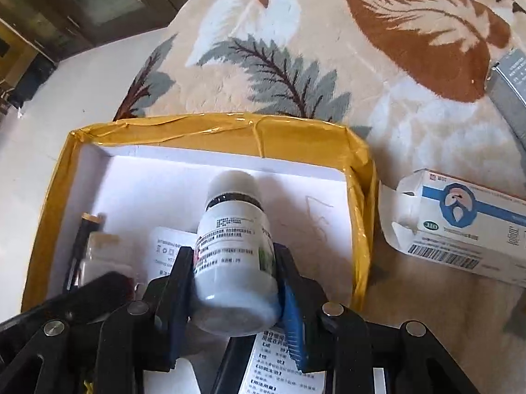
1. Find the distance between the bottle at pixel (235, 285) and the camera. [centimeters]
It's about 9.2 cm away.
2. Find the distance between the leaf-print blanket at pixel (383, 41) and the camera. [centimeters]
It's about 14.9 cm away.
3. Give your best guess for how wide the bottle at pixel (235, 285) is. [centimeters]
Approximately 3.1 cm.
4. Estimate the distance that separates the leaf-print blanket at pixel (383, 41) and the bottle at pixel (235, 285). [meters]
About 0.172 m, straight-line.
